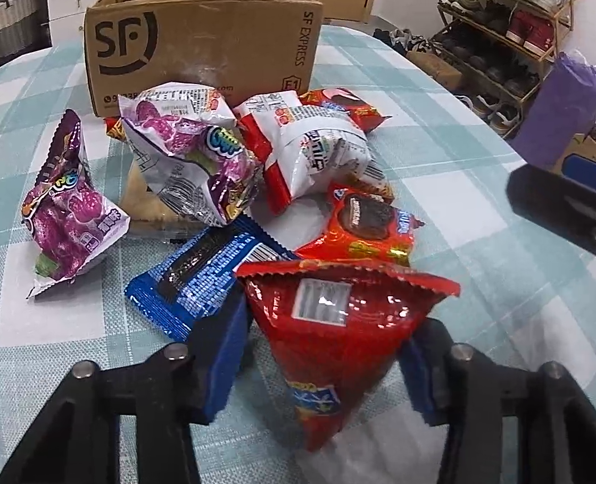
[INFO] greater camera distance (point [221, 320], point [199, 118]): point [199, 118]
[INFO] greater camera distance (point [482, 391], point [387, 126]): point [387, 126]
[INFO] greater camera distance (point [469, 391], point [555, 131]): point [555, 131]
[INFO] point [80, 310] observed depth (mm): 167
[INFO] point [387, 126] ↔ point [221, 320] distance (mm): 317
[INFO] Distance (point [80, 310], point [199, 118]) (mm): 159
